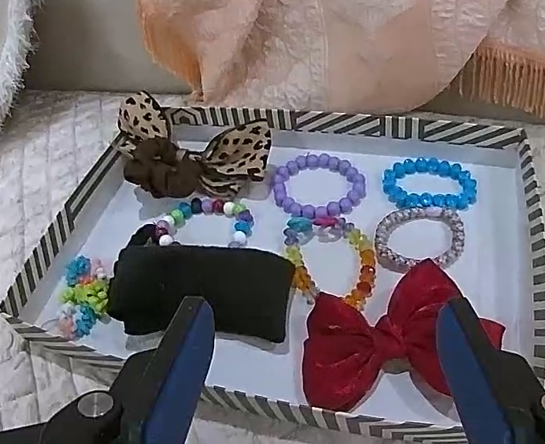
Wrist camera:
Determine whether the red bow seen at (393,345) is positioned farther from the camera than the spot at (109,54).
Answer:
Nope
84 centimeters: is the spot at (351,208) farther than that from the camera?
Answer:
Nope
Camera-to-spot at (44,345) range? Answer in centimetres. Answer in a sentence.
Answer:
The depth is 29.9 centimeters.
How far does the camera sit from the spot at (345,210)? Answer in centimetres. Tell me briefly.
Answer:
34.2 centimeters or so.
